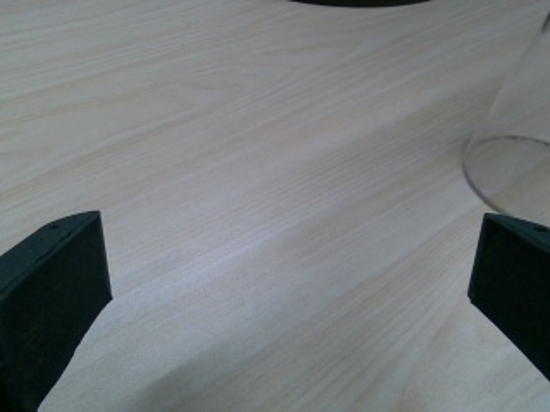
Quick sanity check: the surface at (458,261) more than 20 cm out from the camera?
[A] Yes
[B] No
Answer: B
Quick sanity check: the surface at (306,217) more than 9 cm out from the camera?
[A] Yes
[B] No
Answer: A
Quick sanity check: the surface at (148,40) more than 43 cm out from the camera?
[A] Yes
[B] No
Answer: B
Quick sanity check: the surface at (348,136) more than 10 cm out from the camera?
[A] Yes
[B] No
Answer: A
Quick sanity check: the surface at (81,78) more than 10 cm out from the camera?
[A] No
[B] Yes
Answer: B
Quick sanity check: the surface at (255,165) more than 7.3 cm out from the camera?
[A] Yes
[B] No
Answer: A
